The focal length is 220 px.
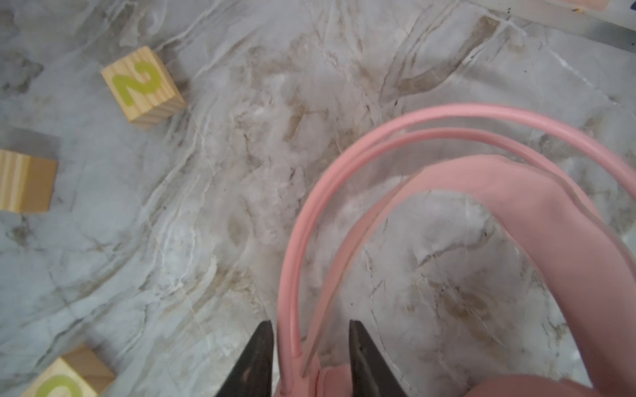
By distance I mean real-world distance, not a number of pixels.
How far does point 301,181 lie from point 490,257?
135 mm

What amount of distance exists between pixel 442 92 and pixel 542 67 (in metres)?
0.072

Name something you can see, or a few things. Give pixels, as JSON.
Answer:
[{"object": "headband", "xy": [446, 112]}]

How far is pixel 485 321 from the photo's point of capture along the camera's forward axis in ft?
0.491

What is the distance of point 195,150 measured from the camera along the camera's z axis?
0.139 m

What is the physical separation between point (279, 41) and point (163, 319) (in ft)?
0.585

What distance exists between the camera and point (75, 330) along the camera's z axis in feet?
0.444

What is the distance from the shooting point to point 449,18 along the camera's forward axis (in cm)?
14.8

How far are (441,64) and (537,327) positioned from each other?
0.178 m

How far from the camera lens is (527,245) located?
149mm

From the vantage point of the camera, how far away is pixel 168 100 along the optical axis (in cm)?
12.7

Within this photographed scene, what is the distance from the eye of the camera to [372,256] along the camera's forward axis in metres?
0.145

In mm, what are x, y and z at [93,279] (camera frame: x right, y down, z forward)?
(-134, 40, 136)

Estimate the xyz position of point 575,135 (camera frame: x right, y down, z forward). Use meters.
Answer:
(0.170, -0.045, 0.145)

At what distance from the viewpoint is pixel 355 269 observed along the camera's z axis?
14.5cm
